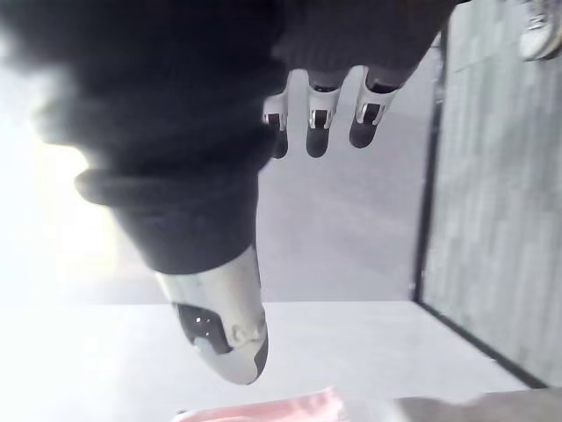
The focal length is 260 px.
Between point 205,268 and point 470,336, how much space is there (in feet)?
3.180

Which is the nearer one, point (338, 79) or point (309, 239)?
point (338, 79)

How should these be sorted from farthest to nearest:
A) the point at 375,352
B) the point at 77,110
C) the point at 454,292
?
the point at 454,292, the point at 375,352, the point at 77,110

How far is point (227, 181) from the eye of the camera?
2.36 inches

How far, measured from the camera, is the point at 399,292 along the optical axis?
102.3 centimetres

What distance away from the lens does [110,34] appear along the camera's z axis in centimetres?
3.9

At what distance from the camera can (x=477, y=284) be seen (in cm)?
89.2

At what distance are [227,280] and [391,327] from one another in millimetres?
906

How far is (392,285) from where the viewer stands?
108.3cm

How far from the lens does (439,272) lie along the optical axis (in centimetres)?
106.0

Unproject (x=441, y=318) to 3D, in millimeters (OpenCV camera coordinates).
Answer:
(546, 319, 861)

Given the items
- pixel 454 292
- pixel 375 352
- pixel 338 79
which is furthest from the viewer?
pixel 454 292

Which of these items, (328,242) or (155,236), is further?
(328,242)

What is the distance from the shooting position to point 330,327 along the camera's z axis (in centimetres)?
84.6

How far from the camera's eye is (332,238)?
1.133 m

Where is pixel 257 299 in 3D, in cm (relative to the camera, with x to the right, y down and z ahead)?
(-0.5, 2.6, 8.7)

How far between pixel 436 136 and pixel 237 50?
4.209 ft

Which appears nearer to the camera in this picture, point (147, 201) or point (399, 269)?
point (147, 201)

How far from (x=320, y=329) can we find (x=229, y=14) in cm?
89.3

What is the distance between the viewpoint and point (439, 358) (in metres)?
0.694

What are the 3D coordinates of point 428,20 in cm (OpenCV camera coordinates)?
(3.4, -4.4, 5.8)

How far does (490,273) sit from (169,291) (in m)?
1.068
